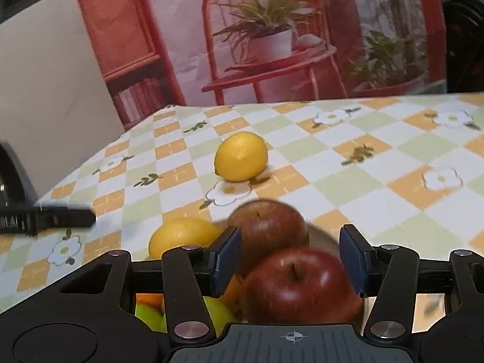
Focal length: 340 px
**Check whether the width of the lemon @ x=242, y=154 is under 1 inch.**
No

